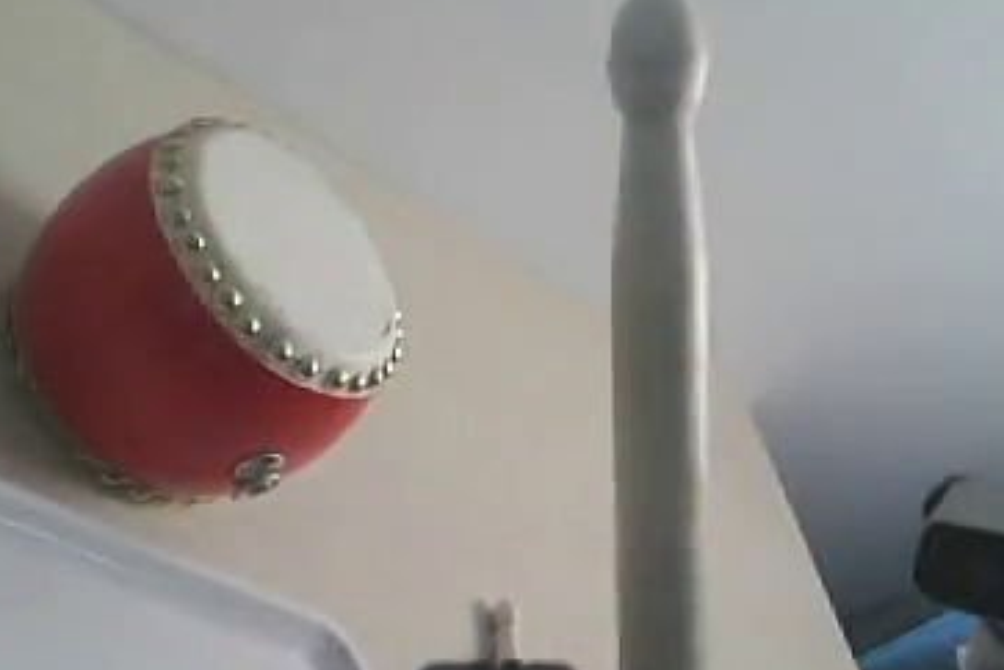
> With the wrist camera held in place, toward which side should the drum be moved to centre it horizontally in the image?
[A] right [B] left
[A] right
> Is the width of the drum smaller than 200 millimetres?
[A] No [B] Yes
[B] Yes
